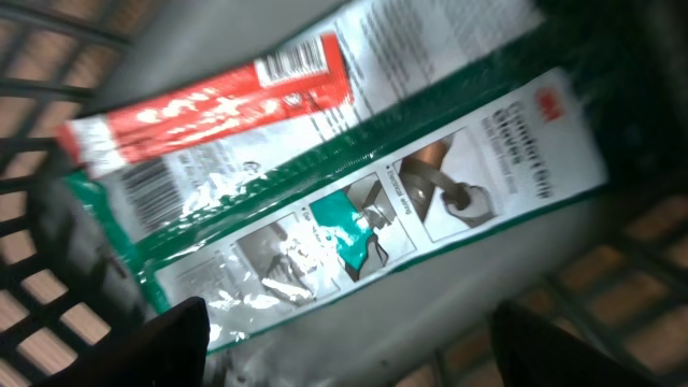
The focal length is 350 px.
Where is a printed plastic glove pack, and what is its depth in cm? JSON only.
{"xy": [507, 109], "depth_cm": 16.2}
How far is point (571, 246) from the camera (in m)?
0.176
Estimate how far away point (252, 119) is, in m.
0.176
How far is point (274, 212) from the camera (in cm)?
18.9
